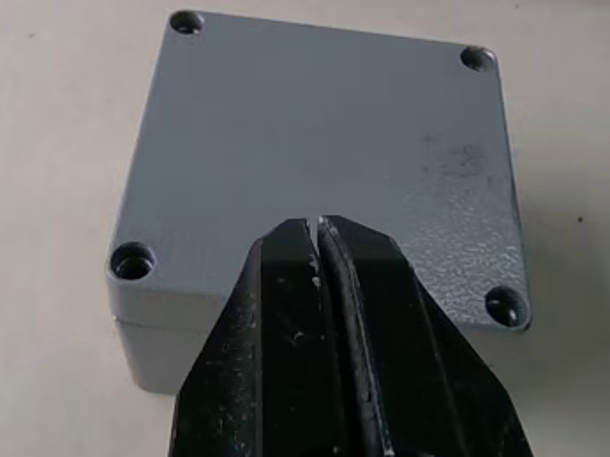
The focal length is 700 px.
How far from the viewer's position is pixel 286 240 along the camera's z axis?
8.8 centimetres

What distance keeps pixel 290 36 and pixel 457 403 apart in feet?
0.36

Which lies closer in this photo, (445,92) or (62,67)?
(445,92)

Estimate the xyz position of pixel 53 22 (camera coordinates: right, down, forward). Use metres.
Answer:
(-0.085, -0.070, 0.225)

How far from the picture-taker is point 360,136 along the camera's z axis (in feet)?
0.47

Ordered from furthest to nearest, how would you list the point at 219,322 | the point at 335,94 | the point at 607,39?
the point at 607,39
the point at 335,94
the point at 219,322

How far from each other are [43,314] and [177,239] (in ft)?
0.21

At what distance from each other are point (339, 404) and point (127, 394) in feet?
0.37

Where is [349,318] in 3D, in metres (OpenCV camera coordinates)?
(0.005, 0.009, 0.073)

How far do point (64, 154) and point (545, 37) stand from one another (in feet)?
0.56

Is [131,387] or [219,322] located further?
[131,387]

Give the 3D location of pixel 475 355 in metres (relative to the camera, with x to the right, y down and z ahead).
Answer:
(0.017, 0.012, 0.071)

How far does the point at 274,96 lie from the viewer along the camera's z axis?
0.474 ft

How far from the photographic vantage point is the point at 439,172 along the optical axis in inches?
5.55

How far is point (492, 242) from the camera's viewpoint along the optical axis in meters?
0.14

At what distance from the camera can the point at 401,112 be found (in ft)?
0.49

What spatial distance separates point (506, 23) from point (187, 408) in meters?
0.22

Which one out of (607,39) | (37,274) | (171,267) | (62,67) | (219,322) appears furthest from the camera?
(607,39)

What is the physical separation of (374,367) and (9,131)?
0.554ft

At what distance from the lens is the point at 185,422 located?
2.50 inches

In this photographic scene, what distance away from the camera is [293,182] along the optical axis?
0.437 feet

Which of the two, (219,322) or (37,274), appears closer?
(219,322)

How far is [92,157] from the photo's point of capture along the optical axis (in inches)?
7.82
